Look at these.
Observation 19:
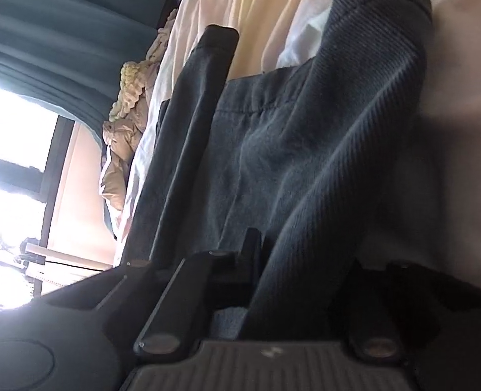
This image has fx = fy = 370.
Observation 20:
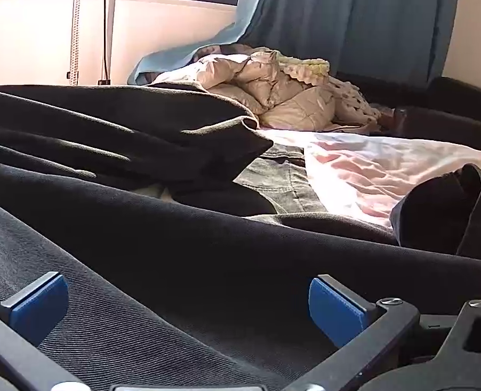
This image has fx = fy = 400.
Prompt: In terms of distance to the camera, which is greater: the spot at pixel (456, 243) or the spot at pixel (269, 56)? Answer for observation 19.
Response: spot at pixel (269, 56)

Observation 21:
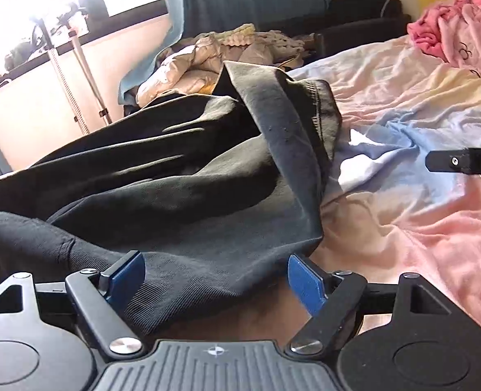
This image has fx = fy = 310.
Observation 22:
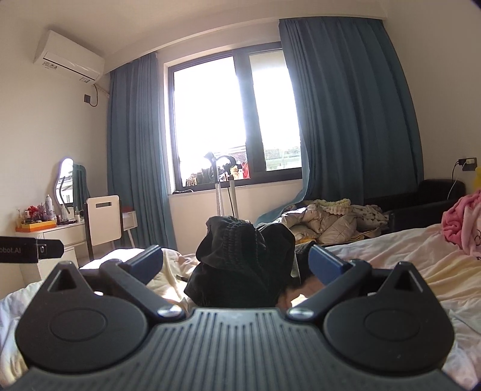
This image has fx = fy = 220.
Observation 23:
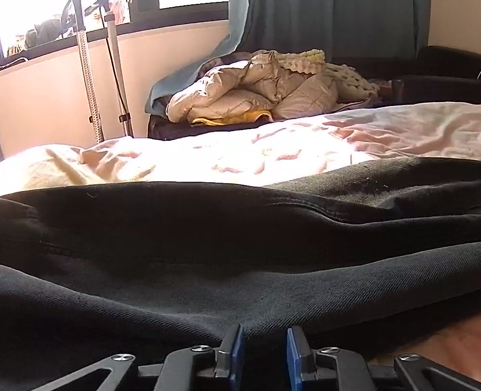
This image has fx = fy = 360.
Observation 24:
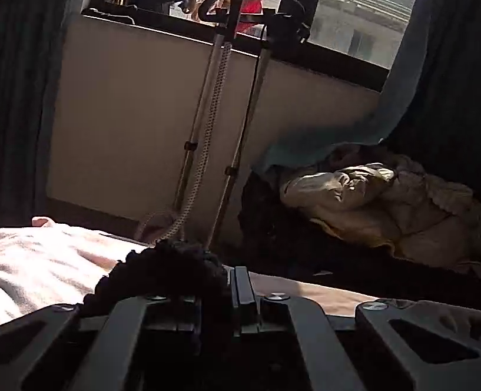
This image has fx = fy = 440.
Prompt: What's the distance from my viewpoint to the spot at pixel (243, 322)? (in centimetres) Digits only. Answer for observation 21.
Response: 24.6

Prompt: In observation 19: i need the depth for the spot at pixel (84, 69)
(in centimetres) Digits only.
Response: 147.8

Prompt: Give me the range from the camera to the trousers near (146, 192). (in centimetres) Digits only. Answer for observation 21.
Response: 33.3

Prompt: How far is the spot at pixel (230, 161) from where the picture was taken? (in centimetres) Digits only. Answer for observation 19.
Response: 23.4

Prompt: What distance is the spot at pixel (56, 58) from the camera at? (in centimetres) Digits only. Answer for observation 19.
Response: 142.4

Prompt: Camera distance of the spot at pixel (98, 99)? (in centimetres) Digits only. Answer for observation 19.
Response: 151.3

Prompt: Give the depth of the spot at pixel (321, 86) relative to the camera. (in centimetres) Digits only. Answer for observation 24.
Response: 168.3

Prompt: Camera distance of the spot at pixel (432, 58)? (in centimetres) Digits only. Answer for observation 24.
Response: 153.6

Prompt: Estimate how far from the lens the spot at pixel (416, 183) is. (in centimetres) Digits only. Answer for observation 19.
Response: 10.3

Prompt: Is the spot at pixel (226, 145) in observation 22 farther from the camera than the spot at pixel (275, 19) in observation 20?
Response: yes

